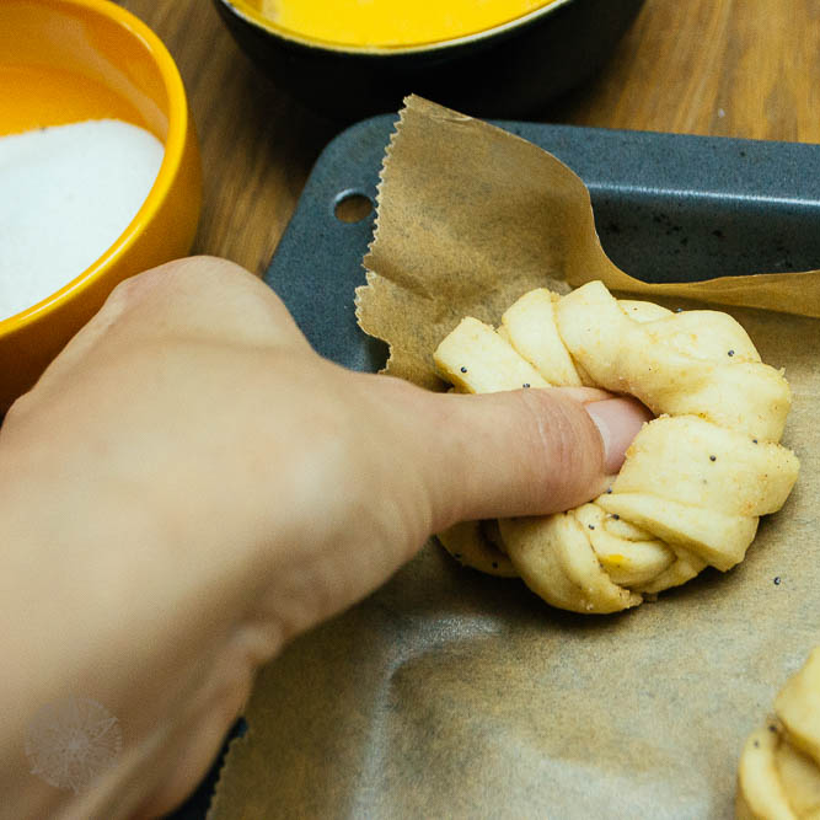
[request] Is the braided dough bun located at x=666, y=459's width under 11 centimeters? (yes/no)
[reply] yes
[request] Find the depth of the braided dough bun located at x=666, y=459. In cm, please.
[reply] ~37.5 centimeters
